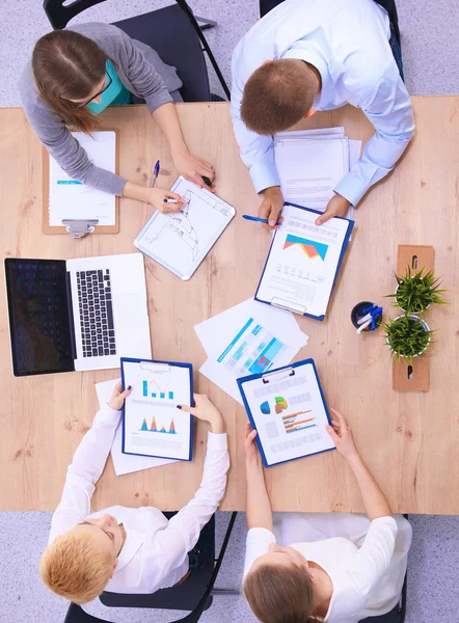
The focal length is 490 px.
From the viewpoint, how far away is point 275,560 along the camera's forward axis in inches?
46.6

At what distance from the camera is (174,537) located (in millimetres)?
1260

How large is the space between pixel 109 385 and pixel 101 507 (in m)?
0.33

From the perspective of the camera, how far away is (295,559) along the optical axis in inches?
47.3

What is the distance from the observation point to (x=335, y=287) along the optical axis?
1288mm

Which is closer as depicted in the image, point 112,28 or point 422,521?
point 112,28

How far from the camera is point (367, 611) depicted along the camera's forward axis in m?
1.33

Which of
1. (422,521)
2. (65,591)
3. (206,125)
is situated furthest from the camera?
(422,521)

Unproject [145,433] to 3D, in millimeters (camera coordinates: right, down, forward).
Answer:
(-223, 326, 1312)

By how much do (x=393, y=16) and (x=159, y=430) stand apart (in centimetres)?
130

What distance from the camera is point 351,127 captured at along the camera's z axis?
129cm

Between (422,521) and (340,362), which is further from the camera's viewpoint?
(422,521)

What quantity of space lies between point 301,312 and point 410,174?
1.48 feet

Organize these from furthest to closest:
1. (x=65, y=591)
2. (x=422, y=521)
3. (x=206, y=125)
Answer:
(x=422, y=521), (x=206, y=125), (x=65, y=591)

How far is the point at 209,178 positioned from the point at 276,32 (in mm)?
378

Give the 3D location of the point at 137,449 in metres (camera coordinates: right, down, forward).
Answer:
(-0.25, 0.37, 1.31)

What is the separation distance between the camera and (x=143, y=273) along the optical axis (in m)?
1.34

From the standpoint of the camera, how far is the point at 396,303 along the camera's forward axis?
1.25 meters

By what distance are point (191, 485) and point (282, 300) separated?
55 centimetres

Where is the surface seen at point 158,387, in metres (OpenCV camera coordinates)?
(-0.19, 0.20, 1.31)

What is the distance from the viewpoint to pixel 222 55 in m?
2.00

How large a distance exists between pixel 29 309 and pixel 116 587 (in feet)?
2.45
